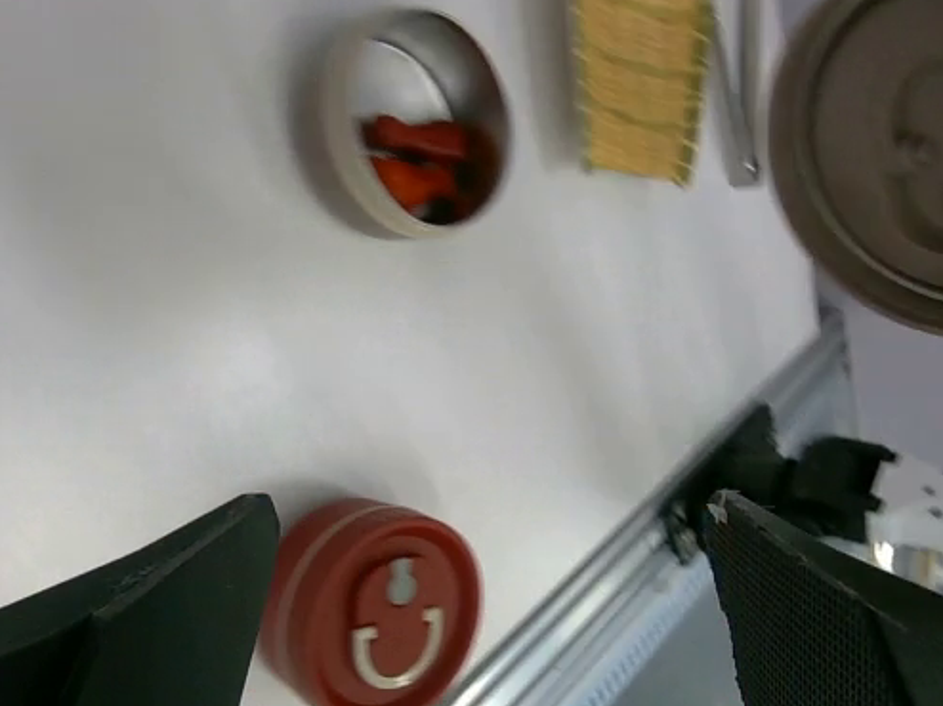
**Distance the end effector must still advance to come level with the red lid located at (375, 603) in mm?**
89

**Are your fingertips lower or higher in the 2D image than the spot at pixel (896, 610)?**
higher

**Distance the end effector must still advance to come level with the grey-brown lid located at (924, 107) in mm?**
126

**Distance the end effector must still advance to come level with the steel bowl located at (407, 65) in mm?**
337

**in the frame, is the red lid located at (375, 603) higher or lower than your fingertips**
lower

